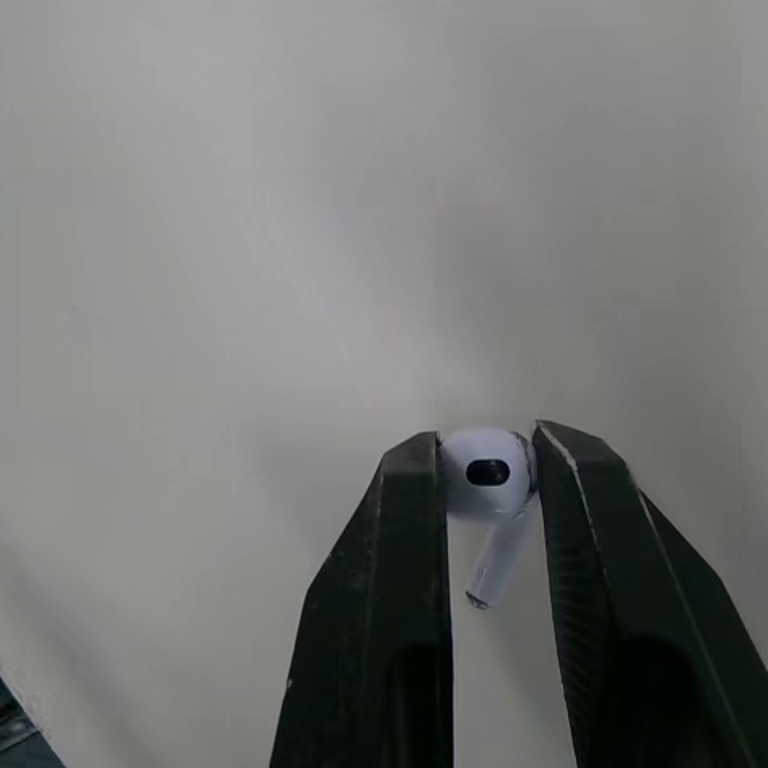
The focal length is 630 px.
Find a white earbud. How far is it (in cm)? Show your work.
Pixel: (490, 472)
Endpoints: (485, 427), (502, 594)
Span in pixels = sqrt((502 - 485)^2 + (594 - 427)^2) = 168 px
Physical span ≈ 2.8 cm
Depth = focal length * physical span / span in pixels = 630 * 2.8 / 168 = 10.5 cm
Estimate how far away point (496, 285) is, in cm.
10.8
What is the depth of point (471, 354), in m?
0.110
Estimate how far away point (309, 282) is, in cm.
11.0
